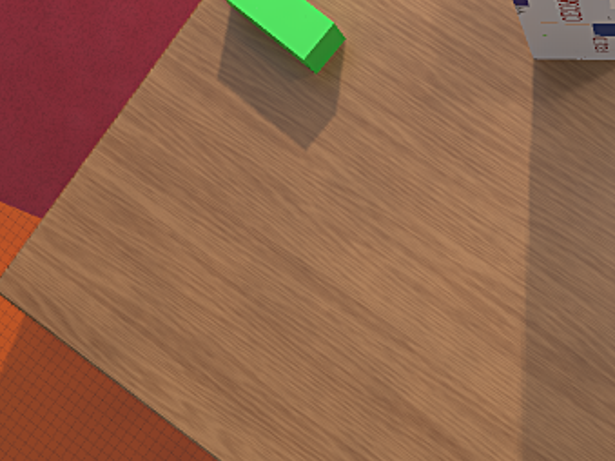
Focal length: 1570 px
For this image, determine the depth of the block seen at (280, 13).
110.5 centimetres
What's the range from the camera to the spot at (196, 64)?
115.6 centimetres
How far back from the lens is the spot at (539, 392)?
106.0 centimetres
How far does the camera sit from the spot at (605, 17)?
98.5 centimetres
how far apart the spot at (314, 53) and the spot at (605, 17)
21.9 centimetres
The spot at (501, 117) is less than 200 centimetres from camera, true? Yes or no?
Yes
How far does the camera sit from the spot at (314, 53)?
110.4 centimetres
